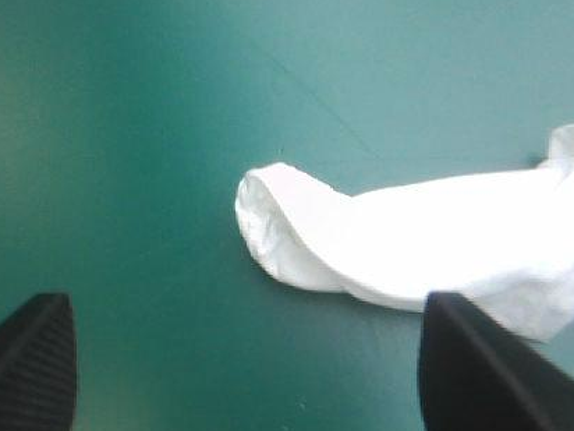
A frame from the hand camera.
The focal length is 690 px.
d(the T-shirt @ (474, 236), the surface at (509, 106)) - 0.077 m
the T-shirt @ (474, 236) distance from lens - 0.331 m
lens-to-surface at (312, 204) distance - 0.339 m
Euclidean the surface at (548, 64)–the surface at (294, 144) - 0.137 m
